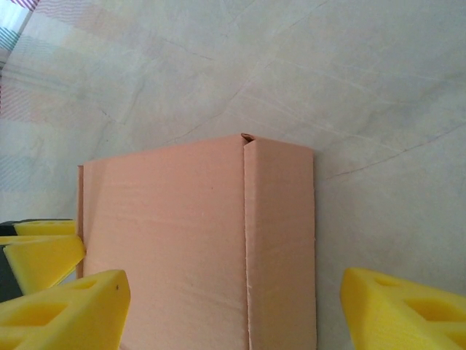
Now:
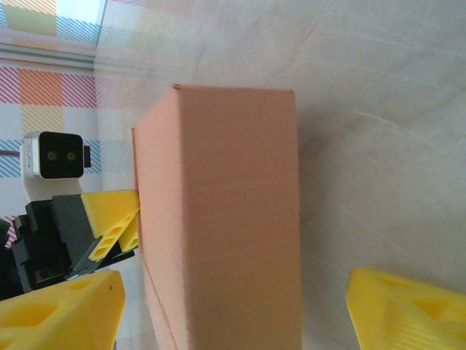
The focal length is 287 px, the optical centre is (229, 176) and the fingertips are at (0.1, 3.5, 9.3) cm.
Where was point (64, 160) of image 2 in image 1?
out of view
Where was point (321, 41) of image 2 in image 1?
[243, 103]
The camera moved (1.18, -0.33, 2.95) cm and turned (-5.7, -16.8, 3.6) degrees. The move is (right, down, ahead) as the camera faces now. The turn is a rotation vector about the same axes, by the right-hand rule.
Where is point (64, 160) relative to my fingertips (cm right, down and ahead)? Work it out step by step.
In image 1: out of view, so can't triangulate
Depth by eye ~ 26.1 cm
Right of the camera ~ -15.2 cm
Down from the camera ~ -1.4 cm
Offset = (right, down, depth) - fingertips = (-15.2, -1.4, 26.1) - (0.1, 3.5, 9.3) = (-15.3, -4.9, 16.8) cm
Between the fingers? no
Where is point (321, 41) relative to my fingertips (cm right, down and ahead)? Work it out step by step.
In image 1: (243, 103)
Lens distortion: small, but there's too little parallax to triangulate reliably
Depth by eye ~ 11.3 cm
Right of the camera = (x - centre x) * depth / focal length = (321 - 229) * 11.3 / 287 = 3.6 cm
Down from the camera = (y - centre y) * depth / focal length = (41 - 176) * 11.3 / 287 = -5.3 cm
Offset = (right, down, depth) - fingertips = (3.6, -5.3, 11.3) - (0.1, 3.5, 9.3) = (3.5, -8.8, 2.0) cm
Between the fingers? no
